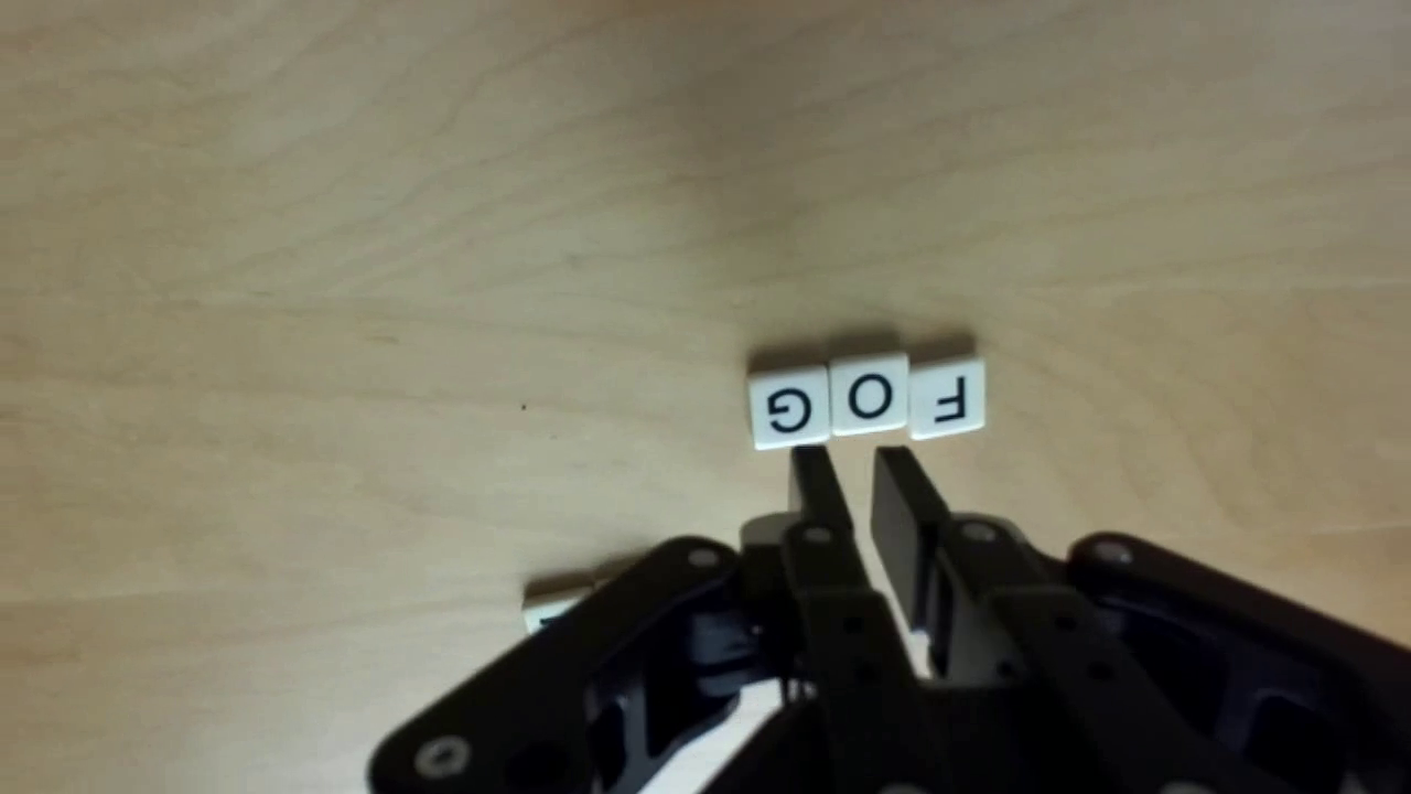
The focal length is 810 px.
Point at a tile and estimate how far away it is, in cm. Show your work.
Pixel: (790, 389)
Edges: (750, 412), (828, 403)
Apparent size = sqrt((828 - 750)^2 + (412 - 403)^2) = 79 px
Physical size: about 1.9 cm
Distance from the camera = focal length * physical size / apparent size = 810 * 1.9 / 79 = 19.5 cm
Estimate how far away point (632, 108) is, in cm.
16.3
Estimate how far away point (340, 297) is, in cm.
17.0
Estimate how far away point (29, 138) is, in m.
0.152
